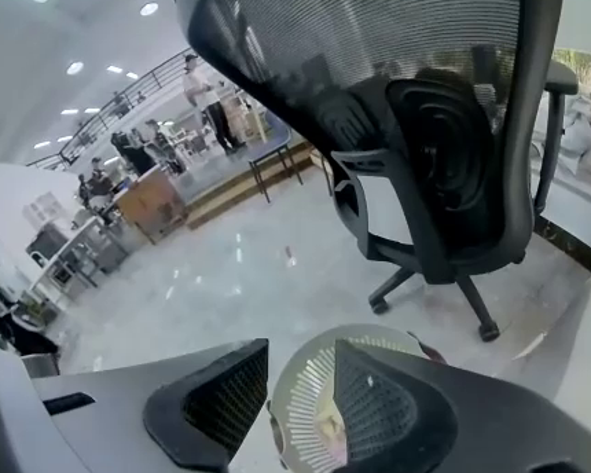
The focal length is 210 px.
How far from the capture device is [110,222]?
2.748 meters

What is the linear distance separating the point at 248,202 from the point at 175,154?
243.5 cm

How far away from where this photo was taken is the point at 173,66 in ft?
8.951

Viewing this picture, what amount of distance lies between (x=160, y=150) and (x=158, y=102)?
842 millimetres

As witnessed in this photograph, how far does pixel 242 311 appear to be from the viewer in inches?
39.86

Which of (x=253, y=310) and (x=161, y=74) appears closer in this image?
(x=253, y=310)

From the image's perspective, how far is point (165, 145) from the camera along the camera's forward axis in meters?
3.208

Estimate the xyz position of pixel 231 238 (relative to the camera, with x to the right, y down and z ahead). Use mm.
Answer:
(-517, 15, 1646)

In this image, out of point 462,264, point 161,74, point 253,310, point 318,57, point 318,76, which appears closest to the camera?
point 318,57

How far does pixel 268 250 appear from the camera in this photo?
1.312 m

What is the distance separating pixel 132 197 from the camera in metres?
2.057

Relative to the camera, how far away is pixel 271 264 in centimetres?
119.7

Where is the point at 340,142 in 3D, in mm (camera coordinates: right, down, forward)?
(95, -204, 421)

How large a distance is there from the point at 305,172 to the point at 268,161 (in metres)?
0.418

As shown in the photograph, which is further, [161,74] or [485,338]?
[161,74]

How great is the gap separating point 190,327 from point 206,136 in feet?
11.463

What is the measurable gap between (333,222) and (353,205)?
0.719m

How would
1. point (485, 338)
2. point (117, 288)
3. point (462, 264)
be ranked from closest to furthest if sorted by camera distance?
point (462, 264) < point (485, 338) < point (117, 288)

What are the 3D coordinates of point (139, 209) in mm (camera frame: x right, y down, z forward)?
(-1860, -329, 2154)

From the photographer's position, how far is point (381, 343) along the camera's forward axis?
40.4cm

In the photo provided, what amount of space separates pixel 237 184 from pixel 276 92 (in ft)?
6.848

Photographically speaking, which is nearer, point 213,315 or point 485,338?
point 485,338

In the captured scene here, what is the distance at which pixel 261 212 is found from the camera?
1.763 meters
